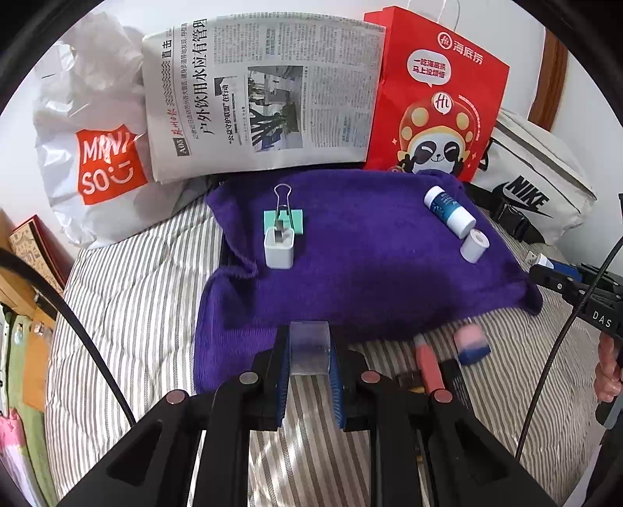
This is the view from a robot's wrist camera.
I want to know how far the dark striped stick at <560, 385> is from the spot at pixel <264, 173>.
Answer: dark striped stick not visible
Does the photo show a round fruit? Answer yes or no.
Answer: no
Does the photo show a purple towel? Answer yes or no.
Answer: yes
